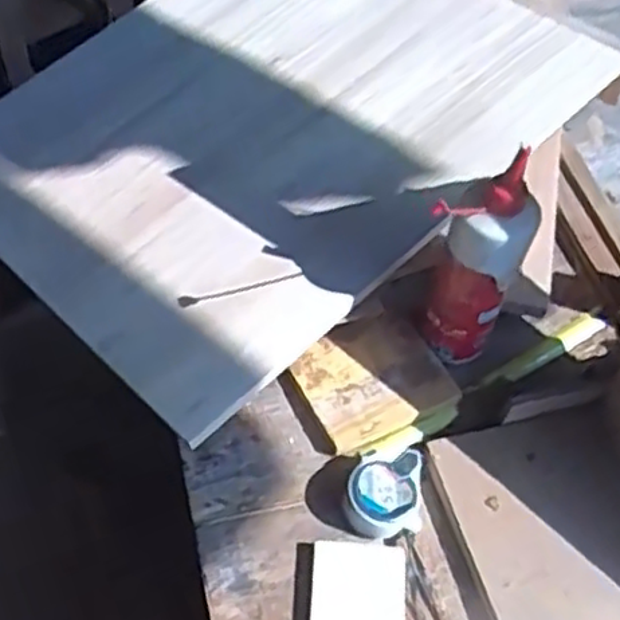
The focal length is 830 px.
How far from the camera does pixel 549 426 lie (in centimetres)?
73.3

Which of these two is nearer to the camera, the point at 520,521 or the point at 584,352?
the point at 520,521

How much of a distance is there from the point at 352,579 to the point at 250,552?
0.083m

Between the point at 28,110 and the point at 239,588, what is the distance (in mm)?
598

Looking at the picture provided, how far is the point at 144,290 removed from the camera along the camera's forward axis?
75.6 cm

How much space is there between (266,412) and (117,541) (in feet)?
2.070

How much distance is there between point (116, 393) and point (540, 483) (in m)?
0.698

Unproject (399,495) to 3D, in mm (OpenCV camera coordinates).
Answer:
(72, 151, 672)

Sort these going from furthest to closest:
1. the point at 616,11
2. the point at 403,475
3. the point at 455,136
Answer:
the point at 616,11 > the point at 455,136 > the point at 403,475

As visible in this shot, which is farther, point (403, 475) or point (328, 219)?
point (328, 219)

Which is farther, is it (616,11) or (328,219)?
(616,11)

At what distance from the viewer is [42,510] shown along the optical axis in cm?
122.0

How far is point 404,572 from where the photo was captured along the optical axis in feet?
2.133

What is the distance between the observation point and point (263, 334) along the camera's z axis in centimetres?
72.7

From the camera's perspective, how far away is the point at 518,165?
618mm

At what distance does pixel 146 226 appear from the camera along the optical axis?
0.807m

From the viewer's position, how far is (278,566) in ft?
2.135

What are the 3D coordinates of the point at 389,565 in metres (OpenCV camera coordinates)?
(0.063, 0.203, 0.654)

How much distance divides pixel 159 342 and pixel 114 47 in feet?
1.424

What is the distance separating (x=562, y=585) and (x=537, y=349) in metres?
0.234

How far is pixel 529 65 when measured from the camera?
882 millimetres

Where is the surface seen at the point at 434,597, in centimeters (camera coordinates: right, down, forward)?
(9.7, 22.4, 64.3)

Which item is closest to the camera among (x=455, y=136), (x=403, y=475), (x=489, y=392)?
(x=403, y=475)
